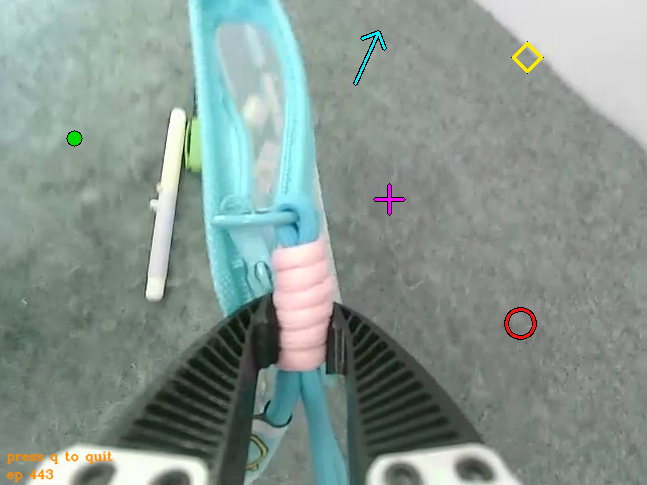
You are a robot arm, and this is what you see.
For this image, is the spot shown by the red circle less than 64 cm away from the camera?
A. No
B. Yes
B

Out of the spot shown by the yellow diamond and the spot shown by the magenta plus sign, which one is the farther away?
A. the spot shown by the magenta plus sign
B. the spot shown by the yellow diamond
B

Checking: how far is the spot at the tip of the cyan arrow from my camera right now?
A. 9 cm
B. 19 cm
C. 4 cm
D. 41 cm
D

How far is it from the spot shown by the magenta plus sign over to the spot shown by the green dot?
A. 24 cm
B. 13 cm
A

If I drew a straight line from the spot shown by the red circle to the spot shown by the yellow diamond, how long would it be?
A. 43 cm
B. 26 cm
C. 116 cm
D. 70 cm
B

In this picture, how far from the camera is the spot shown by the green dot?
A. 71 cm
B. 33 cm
B

